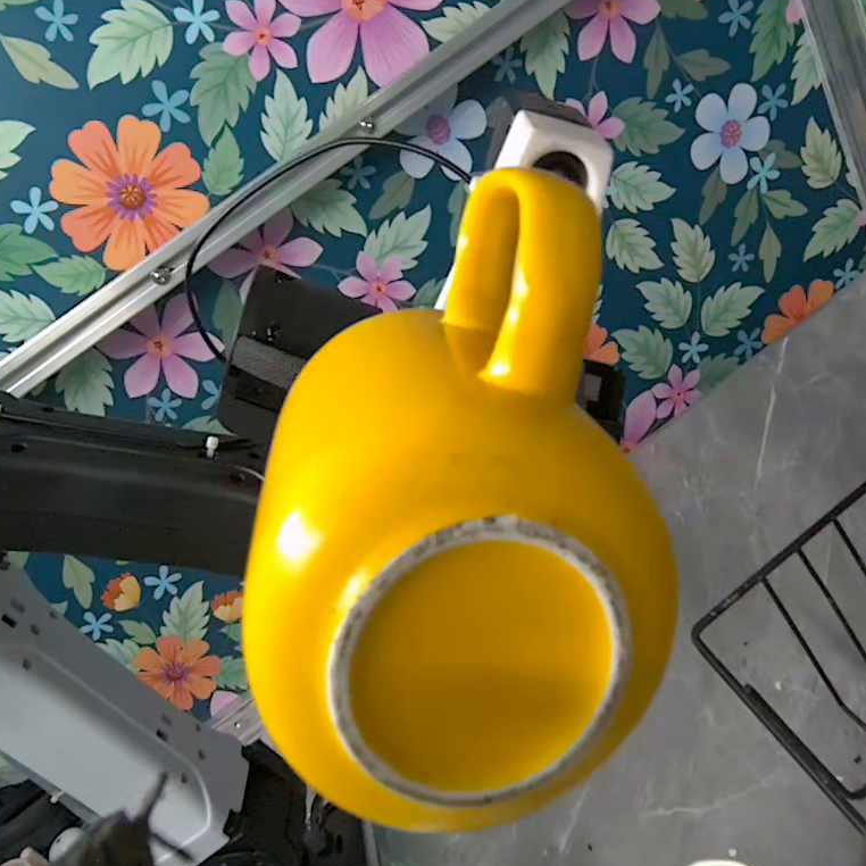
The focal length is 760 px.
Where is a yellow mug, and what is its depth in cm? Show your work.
Position in the image: (458, 593)
Endpoints: (250, 552), (631, 467)
Size in the image = sqrt((631 - 250)^2 + (552 - 467)^2) = 390 px
Physical size ≈ 6.8 cm
Depth = focal length * physical size / size in the image = 760 * 6.8 / 390 = 13.3 cm
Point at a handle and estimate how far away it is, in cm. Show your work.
Position in the image: (526, 252)
Endpoints: (504, 386), (546, 173)
Size in the image = sqrt((546 - 504)^2 + (386 - 173)^2) = 217 px
Physical size ≈ 3.9 cm
Depth = focal length * physical size / size in the image = 760 * 3.9 / 217 = 13.7 cm
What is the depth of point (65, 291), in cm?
65.7
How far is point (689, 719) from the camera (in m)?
0.520
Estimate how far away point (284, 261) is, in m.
0.703
